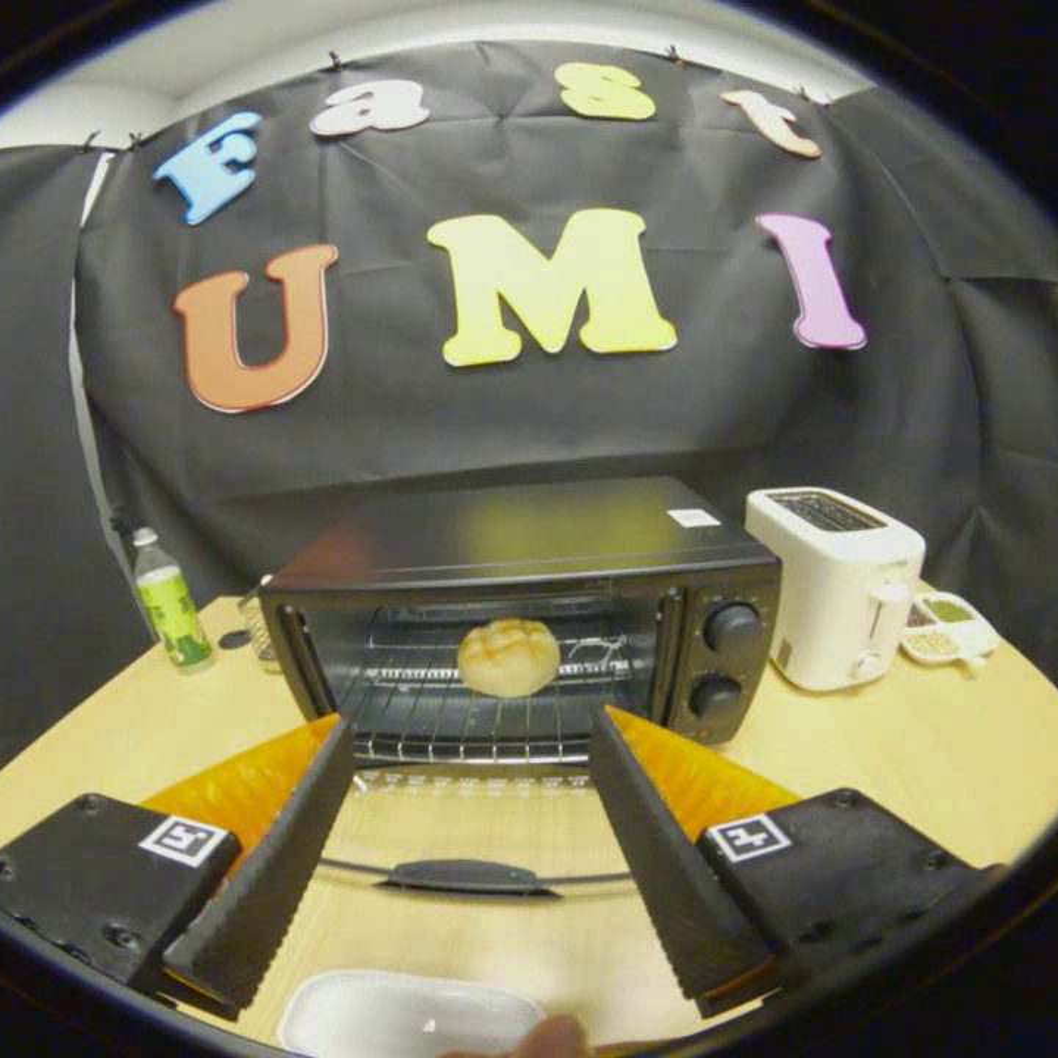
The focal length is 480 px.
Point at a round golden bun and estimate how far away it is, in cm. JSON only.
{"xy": [507, 657], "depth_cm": 30.6}
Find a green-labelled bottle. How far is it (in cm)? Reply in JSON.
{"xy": [171, 601], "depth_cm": 47.2}
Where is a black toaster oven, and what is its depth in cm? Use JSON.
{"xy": [532, 566], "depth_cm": 26.4}
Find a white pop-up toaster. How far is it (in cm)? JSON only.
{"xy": [836, 584], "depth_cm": 29.6}
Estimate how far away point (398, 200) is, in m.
0.581
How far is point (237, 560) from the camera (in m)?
0.742
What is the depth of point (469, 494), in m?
0.442
